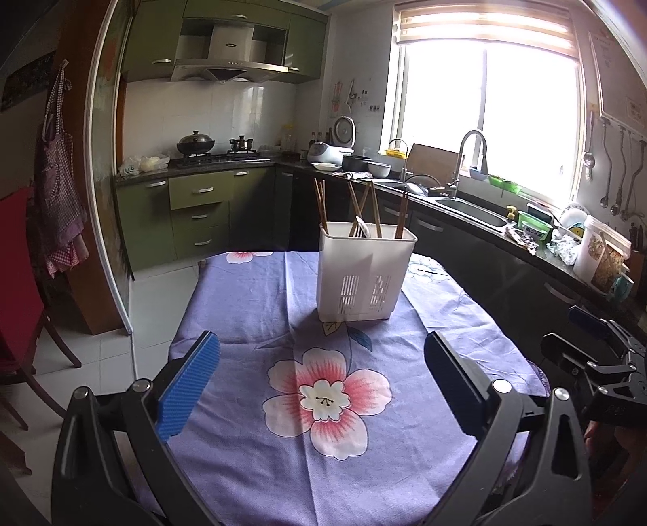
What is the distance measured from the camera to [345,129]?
5.693 ft

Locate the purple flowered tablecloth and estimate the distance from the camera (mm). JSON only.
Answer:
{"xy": [251, 308], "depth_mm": 430}

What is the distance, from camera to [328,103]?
77.53 inches

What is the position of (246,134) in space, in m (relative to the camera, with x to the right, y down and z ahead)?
(-0.728, -1.277, 2.117)

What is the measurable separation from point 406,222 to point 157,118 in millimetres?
2131

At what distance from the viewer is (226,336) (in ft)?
1.185

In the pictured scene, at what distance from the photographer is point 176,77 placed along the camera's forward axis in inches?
52.93

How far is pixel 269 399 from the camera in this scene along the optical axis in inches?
10.83

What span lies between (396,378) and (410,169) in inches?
59.03

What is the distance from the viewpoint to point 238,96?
1872mm

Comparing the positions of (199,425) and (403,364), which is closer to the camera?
(199,425)

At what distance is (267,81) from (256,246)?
167.0 cm

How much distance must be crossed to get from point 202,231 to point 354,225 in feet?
5.584

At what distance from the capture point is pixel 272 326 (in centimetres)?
39.4

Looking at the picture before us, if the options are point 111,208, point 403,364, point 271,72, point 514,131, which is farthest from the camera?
point 271,72

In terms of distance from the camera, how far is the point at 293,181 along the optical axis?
5.682ft

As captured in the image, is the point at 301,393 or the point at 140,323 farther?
the point at 140,323

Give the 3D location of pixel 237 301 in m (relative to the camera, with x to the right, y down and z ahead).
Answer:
(-0.155, 0.067, 0.444)
